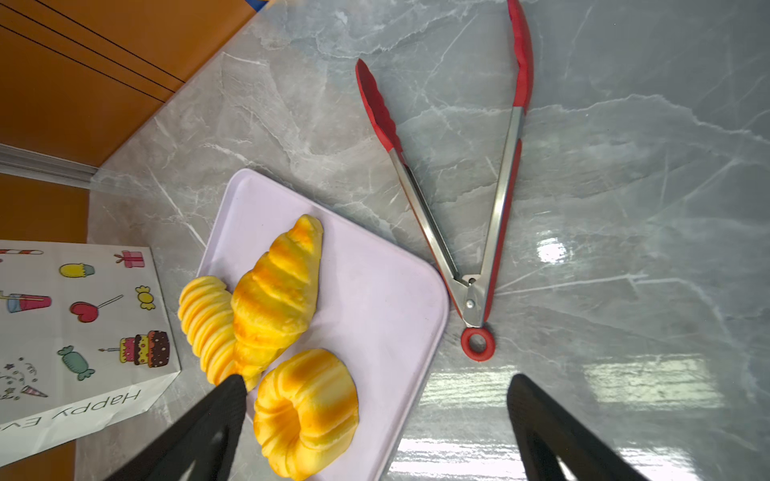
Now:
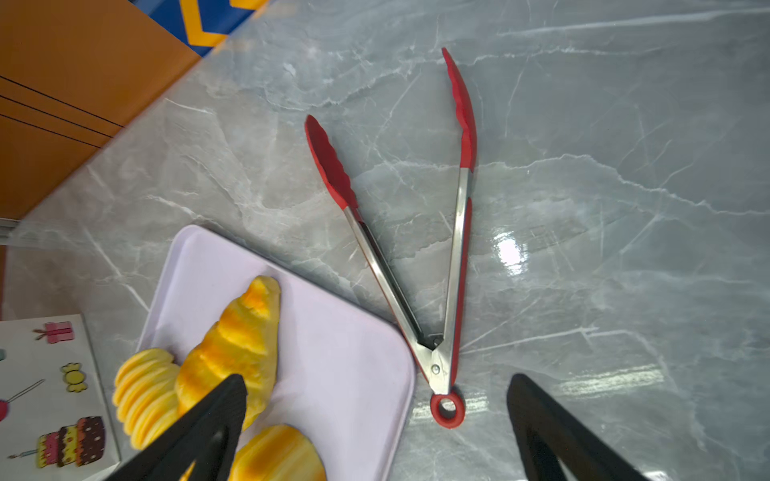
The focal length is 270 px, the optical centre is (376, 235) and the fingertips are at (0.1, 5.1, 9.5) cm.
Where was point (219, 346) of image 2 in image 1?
[269, 270]
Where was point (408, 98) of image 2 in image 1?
[461, 40]
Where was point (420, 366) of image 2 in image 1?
[455, 304]
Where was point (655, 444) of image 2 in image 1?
[696, 395]
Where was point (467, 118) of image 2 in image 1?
[526, 54]
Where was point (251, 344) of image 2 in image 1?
[297, 272]
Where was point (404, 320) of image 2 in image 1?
[442, 260]
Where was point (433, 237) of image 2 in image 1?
[476, 182]
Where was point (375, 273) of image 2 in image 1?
[416, 215]
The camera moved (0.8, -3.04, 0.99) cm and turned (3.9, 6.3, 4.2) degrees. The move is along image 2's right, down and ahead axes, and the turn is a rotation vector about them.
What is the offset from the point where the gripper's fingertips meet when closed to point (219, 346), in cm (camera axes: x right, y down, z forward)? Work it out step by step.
Match in image 1: (269, 270)
Lens distortion: small, but non-square pixels can throw off triangulation
Estimated depth ≈ 21.6 cm
Right of the camera ≈ -12.6 cm
Down from the camera ≈ 8.4 cm
Offset = (right, down, depth) − fingertips = (-12.6, 8.4, 21.6) − (0.1, 5.1, 9.5) = (-12.7, 3.3, 12.1) cm
Between the fingers? no
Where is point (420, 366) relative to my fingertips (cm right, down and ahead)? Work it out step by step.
Match in image 1: (455, 304)
Lens distortion: small
With the camera's turn undone = (455, 304) rotated by (-3.9, -6.3, -4.2) degrees = (430, 317)
Shift in y = 317 − 366 = -49 px
Pixels from centre = 317 − 235 = 82 px
Depth = (focal length × move down − pixels from centre × move ahead) ÷ shift = (270 × (-3.04) − 82 × 0.99) ÷ (-49) = (-820.8 − 81.18) ÷ (-49) = -901.98 ÷ (-49) = 18.4 cm
Right of the camera ≈ 3.0 cm
Down from the camera ≈ 8.4 cm
Offset = (right, down, depth) − fingertips = (3.0, 8.4, 18.4) − (0.1, 5.1, 9.5) = (2.9, 3.3, 8.9) cm
Between the fingers? no
